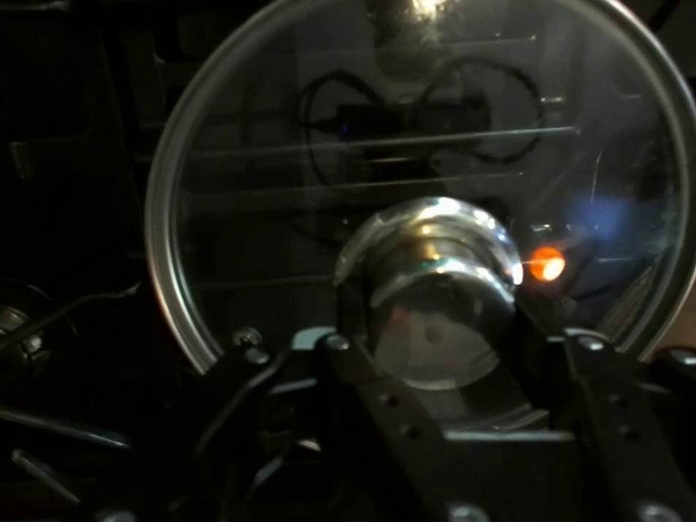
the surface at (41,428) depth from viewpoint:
0.293 m
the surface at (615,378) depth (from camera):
0.107 m
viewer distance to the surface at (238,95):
0.167 m
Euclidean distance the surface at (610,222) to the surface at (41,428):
0.303 m
